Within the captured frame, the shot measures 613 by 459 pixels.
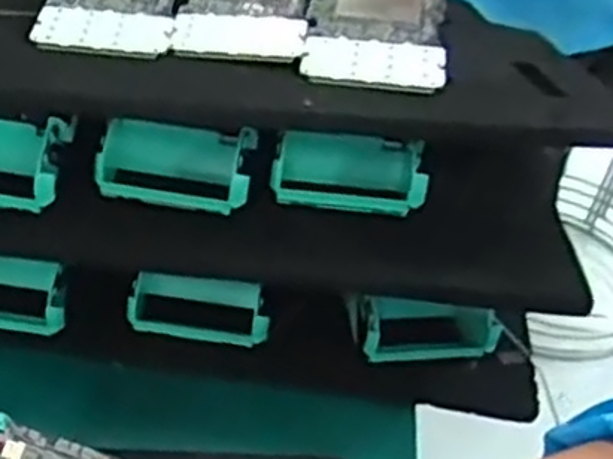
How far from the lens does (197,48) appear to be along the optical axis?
439 millimetres

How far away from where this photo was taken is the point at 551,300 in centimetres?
42.5

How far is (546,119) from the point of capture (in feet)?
1.370

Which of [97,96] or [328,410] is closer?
[97,96]

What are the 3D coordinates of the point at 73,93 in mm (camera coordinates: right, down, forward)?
(-98, -57, 377)

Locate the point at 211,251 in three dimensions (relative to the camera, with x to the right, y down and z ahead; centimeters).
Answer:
(-4.3, 1.0, 41.0)

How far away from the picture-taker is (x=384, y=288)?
1.375ft

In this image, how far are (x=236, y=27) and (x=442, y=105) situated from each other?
4.29 inches

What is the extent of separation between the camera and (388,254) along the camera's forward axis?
16.59 inches

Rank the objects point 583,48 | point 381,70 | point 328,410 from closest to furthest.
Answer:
point 381,70
point 328,410
point 583,48

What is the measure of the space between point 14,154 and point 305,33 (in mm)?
152

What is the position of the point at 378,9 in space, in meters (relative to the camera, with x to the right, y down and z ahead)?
(0.036, -0.111, 0.470)

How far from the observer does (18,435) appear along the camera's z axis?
36.4cm

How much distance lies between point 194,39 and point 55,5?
0.073 metres

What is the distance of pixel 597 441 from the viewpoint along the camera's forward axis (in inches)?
16.15

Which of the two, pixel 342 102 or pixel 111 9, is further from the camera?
pixel 111 9

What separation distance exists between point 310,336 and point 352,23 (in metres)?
0.159

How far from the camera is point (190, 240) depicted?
1.354ft

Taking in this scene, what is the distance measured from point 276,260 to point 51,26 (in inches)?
6.19

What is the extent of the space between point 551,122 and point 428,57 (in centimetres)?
6.6

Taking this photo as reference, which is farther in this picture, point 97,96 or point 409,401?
point 409,401

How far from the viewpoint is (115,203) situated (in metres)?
0.417

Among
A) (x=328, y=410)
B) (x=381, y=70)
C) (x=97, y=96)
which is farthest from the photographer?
(x=328, y=410)
